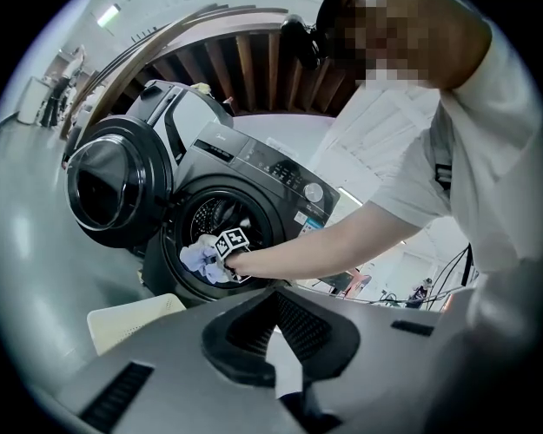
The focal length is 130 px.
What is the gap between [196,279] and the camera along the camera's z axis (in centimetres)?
46.1

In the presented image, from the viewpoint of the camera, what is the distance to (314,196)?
42.0 centimetres

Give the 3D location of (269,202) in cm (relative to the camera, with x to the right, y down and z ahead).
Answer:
(-0.6, -4.8, 43.4)

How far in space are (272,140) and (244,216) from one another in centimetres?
52.4

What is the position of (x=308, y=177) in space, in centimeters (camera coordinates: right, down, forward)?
(12.7, -13.5, 42.9)

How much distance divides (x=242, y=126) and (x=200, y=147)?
5.714 ft

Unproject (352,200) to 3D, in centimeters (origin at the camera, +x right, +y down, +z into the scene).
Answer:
(252.1, -53.8, 370.8)

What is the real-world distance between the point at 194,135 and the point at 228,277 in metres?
0.720

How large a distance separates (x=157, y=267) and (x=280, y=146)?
0.780 metres

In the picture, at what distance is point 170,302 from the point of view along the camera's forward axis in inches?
16.26

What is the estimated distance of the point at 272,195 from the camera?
426 millimetres

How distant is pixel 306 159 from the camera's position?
1.863m

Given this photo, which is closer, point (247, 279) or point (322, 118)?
point (247, 279)

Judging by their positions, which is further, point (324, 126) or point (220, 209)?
point (324, 126)

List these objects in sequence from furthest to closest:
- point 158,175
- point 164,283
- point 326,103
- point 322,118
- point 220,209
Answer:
point 322,118 > point 326,103 > point 220,209 > point 164,283 > point 158,175

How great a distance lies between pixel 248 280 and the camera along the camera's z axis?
1.518 ft

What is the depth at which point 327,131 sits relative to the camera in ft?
5.984

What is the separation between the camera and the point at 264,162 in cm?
42.0

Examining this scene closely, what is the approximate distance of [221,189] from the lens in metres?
0.437

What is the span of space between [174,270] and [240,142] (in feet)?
1.872

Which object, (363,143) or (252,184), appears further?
(363,143)

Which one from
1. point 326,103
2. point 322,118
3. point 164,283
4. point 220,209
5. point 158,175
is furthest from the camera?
point 322,118

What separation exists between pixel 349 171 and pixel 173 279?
3.639 metres
